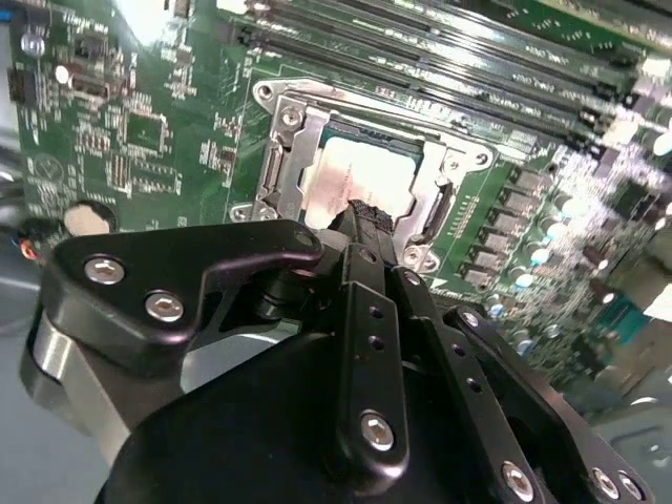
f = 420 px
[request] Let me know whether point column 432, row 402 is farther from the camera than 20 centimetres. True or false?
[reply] false
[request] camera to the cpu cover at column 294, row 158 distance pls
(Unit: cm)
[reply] 17.1 centimetres
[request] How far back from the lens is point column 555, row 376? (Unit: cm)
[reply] 24.7 centimetres
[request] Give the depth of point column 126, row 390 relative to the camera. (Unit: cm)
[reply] 6.4 centimetres
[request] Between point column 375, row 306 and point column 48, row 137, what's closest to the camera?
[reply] point column 375, row 306
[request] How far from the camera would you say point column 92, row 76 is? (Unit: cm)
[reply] 15.3 centimetres
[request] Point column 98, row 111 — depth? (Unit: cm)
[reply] 16.8 centimetres
